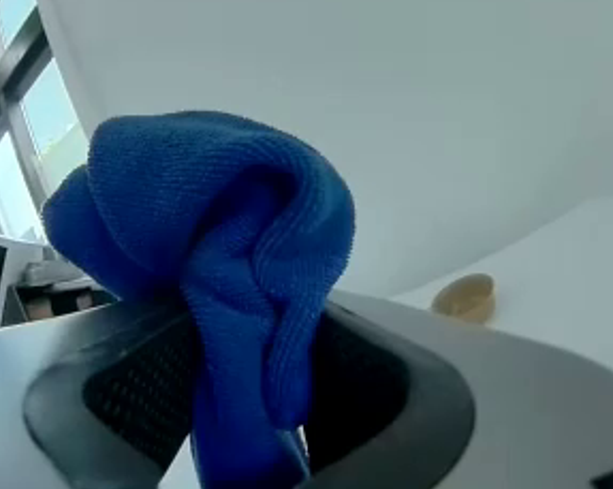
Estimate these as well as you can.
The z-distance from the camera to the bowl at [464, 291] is 23 inches.
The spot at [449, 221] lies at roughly 33 inches from the camera.
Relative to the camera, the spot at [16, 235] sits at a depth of 70 inches.
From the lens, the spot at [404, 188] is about 32 inches away.
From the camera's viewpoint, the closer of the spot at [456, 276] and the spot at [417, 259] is the spot at [456, 276].
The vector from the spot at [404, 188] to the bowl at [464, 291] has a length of 13 inches.
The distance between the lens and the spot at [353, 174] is 33 inches.
